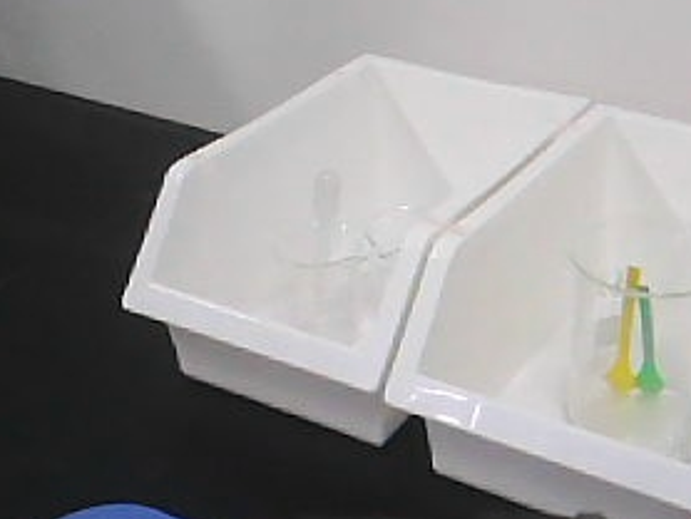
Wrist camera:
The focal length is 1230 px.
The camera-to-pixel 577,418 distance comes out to 60.9 cm.
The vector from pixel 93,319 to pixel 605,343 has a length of 30.8 cm.
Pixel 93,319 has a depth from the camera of 72.9 cm.
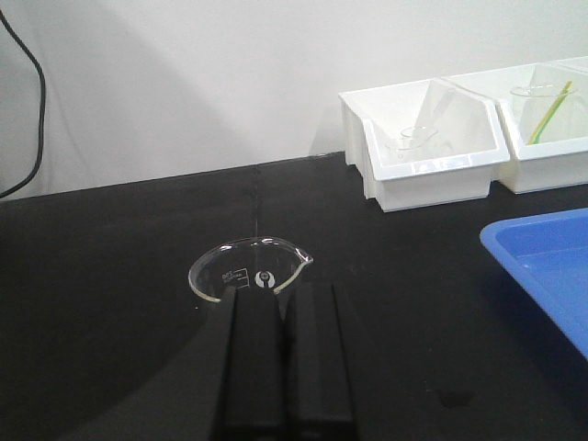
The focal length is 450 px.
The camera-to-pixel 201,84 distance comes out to 74.2 cm.
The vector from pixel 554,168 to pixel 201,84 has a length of 52.1 cm.
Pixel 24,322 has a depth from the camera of 45.5 cm.
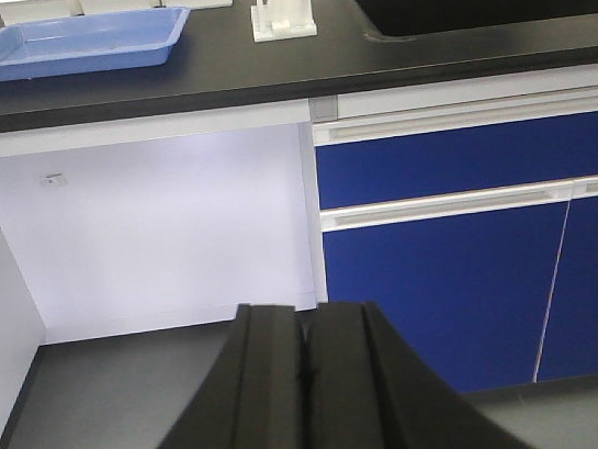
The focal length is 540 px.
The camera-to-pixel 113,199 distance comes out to 118.2 cm.
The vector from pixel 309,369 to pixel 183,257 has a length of 121.8 cm.
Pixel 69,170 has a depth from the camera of 113.7 cm.
